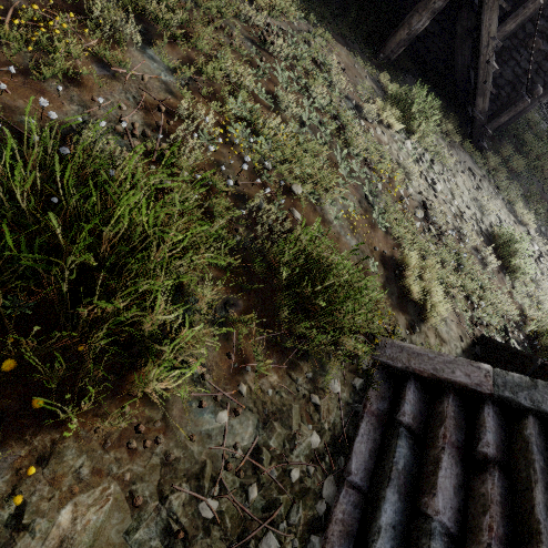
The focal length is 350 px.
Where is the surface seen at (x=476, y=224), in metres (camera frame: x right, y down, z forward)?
(4.08, -1.01, 6.96)

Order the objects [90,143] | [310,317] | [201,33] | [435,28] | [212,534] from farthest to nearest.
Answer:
[435,28]
[201,33]
[310,317]
[90,143]
[212,534]

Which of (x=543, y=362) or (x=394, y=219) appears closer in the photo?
(x=543, y=362)

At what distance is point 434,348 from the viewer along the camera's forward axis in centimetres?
423

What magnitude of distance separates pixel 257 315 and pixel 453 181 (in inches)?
246

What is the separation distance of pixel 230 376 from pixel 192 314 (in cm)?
52

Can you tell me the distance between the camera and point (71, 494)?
1846 millimetres

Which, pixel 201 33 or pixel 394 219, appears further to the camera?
pixel 394 219

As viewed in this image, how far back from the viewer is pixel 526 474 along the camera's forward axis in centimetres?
263

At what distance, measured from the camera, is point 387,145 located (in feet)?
18.9

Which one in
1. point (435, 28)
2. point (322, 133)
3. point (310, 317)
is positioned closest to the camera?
point (310, 317)

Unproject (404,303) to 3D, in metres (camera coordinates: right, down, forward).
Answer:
(1.59, 0.35, 4.27)

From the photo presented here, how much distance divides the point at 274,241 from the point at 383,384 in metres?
1.71

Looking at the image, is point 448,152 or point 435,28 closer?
point 448,152

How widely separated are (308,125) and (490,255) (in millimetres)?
4496

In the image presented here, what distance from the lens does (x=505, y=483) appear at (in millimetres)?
2697

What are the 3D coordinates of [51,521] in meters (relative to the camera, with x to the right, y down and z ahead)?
(-1.05, 1.17, 1.77)

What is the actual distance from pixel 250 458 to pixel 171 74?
3.59m

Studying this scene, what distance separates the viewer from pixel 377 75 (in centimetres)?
742

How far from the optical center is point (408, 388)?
326 centimetres

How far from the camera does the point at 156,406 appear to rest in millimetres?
2231

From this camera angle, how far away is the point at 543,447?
2810 mm

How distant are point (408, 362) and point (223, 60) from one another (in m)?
3.85
